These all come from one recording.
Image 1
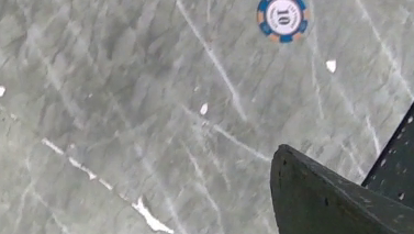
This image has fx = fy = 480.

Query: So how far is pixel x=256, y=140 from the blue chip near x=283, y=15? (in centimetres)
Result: 9.5
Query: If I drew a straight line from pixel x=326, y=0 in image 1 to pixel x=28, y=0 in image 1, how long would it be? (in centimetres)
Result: 22.4
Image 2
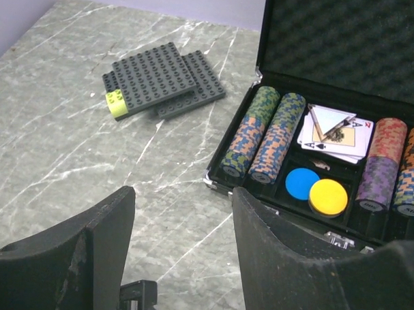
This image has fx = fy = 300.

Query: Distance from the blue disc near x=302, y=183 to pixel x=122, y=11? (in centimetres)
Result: 61.2
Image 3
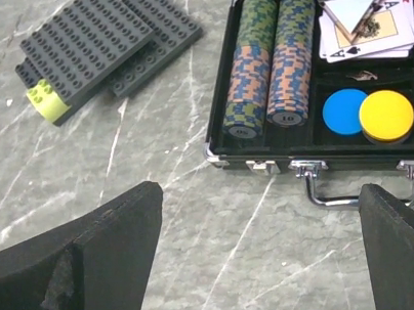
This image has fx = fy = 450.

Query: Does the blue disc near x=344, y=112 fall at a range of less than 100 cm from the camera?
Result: Yes.
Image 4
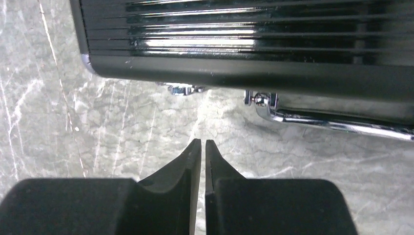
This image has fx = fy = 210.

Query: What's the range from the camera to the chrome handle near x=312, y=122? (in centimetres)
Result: 13.9
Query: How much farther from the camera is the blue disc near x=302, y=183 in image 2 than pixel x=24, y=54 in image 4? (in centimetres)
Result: 18.8
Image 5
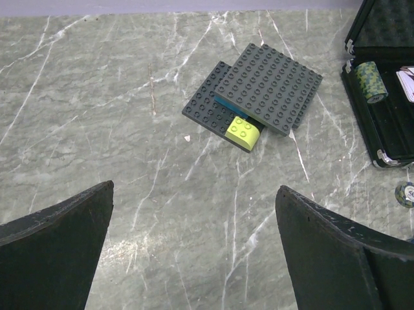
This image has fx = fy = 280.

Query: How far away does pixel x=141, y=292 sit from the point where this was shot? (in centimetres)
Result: 35.7
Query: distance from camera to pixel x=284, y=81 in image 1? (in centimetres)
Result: 36.5
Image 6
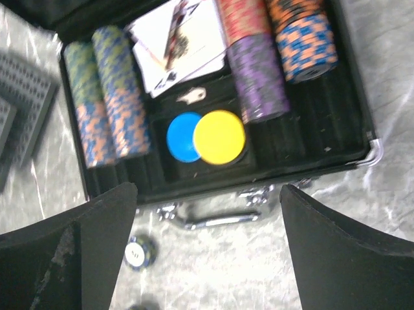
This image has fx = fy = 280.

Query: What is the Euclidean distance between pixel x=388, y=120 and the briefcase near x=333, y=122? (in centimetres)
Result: 4.6
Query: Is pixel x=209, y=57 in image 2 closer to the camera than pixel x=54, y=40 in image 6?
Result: No.
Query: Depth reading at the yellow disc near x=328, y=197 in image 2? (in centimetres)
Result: 41.4
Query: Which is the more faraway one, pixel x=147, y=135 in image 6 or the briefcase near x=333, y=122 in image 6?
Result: pixel x=147, y=135 in image 6
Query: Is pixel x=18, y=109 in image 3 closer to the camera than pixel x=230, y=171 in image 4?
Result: No.
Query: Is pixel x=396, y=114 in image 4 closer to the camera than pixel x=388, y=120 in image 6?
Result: Yes.
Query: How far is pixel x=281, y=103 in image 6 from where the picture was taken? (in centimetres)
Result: 22.4
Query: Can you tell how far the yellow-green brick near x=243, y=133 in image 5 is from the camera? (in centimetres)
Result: 43.0
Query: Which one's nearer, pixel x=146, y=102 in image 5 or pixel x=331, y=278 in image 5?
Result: pixel x=331, y=278 in image 5
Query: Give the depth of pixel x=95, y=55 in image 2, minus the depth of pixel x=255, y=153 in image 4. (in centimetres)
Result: 49.4
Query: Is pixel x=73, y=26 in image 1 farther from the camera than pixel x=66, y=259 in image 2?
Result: Yes.
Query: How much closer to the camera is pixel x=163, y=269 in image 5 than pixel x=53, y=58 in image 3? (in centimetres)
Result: 17.9
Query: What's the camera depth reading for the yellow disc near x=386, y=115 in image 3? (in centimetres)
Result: 39.2
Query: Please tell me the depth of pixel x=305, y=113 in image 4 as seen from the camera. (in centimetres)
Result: 14.1
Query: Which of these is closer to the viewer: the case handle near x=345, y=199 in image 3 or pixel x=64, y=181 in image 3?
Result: case handle near x=345, y=199 in image 3
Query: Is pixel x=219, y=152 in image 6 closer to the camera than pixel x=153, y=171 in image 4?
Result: No.
